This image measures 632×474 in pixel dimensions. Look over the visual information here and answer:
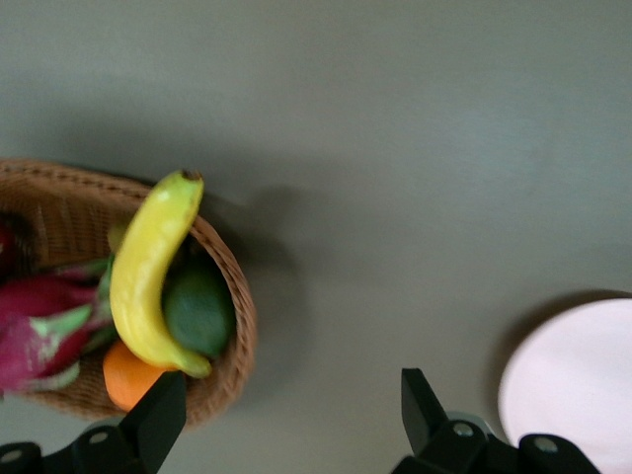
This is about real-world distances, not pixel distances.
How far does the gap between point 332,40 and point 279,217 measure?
0.544 ft

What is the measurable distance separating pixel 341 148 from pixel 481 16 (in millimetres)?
157

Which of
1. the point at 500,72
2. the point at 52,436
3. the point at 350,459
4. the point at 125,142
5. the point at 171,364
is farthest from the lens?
the point at 52,436

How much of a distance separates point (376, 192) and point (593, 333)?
23.3cm

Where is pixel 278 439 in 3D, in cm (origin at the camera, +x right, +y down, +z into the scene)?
(-4.5, 22.7, 42.9)

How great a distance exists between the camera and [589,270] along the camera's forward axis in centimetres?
33.9

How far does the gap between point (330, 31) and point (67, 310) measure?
0.324 metres

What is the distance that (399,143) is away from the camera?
1.125 feet

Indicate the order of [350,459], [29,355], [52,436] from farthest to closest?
[52,436] → [350,459] → [29,355]

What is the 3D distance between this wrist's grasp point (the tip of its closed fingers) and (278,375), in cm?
26.5

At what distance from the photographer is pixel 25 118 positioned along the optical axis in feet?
1.284

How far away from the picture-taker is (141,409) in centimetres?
12.0

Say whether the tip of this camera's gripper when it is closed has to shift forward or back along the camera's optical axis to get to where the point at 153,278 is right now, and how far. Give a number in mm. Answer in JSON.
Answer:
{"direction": "forward", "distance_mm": 142}

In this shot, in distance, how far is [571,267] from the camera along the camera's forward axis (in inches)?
13.44

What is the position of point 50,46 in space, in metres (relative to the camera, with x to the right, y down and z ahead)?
(-0.262, -0.188, 0.371)

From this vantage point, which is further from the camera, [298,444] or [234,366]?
[298,444]

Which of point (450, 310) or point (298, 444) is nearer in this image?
point (450, 310)

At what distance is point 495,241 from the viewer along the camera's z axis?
0.347m

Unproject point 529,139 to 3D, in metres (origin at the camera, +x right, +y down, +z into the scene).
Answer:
(0.182, -0.085, 0.326)

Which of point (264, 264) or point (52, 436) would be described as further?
point (52, 436)

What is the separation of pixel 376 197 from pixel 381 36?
13.9cm

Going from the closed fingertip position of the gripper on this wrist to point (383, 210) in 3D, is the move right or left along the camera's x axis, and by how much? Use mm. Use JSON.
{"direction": "right", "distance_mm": 72}

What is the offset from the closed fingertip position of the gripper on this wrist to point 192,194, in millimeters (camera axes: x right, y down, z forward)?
(-81, -92, 113)

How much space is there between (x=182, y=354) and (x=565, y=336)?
0.347 metres

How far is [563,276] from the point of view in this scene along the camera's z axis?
344 millimetres

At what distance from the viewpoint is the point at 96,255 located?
0.407m

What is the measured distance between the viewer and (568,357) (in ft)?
1.149
